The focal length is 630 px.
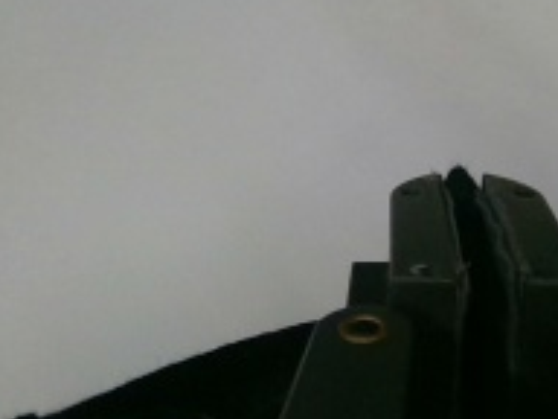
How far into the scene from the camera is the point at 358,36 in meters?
0.25

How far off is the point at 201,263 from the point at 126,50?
114mm

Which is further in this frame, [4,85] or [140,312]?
[4,85]

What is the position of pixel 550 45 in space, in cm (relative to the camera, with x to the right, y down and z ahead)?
(10.3, -6.3, 22.4)

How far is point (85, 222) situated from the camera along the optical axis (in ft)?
0.81

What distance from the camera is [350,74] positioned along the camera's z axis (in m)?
0.24

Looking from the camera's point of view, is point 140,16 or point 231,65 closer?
point 231,65

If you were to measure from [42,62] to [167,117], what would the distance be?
75mm

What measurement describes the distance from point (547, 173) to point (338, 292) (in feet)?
0.27

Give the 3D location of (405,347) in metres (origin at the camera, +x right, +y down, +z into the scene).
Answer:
(0.014, 0.015, 0.067)

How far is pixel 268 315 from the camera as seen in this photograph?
20.8 centimetres

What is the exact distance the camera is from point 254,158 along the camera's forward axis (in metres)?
0.24

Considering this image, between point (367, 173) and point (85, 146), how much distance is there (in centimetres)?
11.6

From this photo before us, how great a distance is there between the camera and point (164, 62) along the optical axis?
0.28m

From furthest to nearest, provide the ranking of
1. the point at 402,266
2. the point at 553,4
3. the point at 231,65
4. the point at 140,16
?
the point at 140,16 > the point at 231,65 > the point at 553,4 > the point at 402,266

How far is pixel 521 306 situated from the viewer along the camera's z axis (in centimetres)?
7.2

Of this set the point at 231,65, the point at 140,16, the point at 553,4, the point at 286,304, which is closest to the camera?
the point at 286,304

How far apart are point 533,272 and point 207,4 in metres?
0.24

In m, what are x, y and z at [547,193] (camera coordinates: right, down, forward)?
(0.089, -0.005, 0.198)

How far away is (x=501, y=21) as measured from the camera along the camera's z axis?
0.24 m

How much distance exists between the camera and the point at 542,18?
0.759 ft

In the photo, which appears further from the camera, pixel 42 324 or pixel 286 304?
pixel 42 324

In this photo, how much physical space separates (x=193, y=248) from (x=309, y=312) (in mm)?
50
